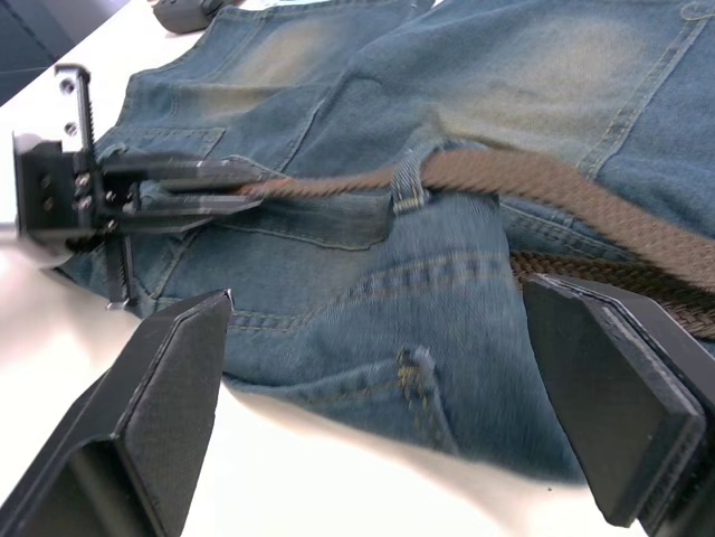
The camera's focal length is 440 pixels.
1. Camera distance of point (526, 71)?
27.7 centimeters
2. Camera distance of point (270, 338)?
20.2 centimeters
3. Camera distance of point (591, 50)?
26.9 centimeters
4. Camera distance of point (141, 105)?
43.7 centimeters
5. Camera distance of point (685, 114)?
21.5 centimeters
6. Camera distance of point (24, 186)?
20.4 centimeters
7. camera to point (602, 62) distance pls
26.0 centimeters
